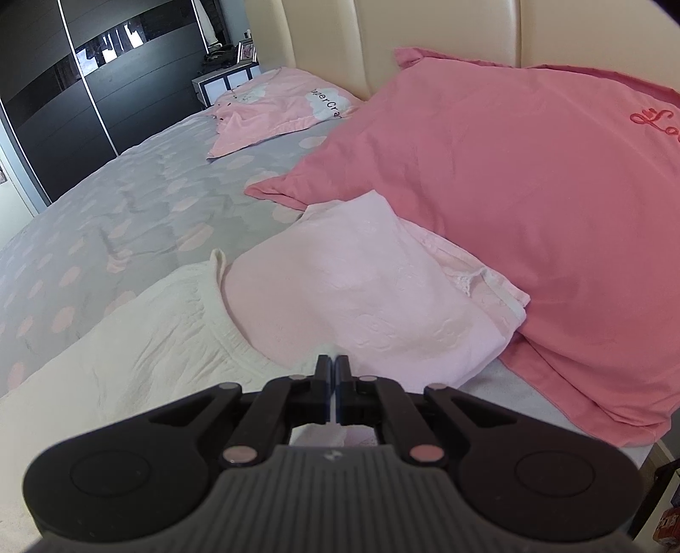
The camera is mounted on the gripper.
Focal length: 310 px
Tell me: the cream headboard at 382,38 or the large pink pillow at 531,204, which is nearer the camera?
The large pink pillow.

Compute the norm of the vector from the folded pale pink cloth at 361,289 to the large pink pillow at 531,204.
184 millimeters.

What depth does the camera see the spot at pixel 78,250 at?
620 millimeters.

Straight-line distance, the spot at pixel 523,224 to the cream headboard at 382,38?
632 millimeters.

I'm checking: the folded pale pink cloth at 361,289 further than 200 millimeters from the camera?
Yes.

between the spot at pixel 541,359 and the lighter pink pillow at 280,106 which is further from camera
The lighter pink pillow at 280,106.

